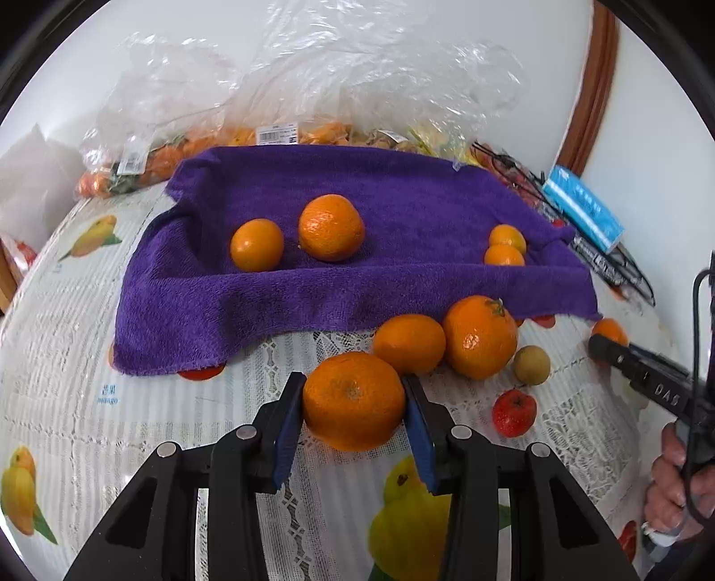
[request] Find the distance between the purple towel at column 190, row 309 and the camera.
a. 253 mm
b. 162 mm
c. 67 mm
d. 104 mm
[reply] d.
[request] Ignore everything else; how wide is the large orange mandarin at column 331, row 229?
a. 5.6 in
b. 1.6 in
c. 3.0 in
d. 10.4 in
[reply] b.
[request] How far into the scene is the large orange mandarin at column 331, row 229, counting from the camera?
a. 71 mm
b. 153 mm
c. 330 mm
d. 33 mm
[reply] b.
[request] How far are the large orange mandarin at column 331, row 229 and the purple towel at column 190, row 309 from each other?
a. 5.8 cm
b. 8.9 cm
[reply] b.
